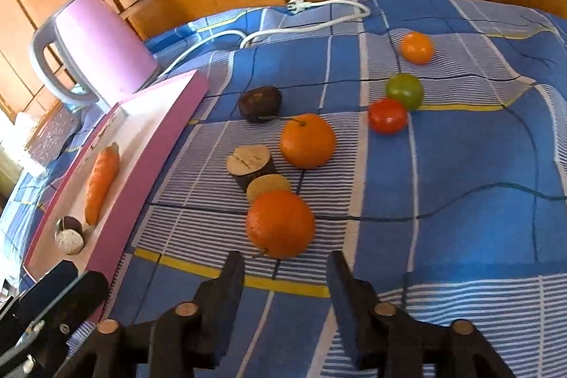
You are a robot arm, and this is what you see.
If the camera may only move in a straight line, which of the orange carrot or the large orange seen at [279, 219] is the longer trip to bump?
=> the orange carrot
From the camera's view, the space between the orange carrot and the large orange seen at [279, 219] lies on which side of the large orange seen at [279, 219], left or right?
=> left
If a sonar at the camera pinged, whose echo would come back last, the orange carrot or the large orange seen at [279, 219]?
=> the orange carrot
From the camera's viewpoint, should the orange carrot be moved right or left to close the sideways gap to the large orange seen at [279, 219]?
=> right
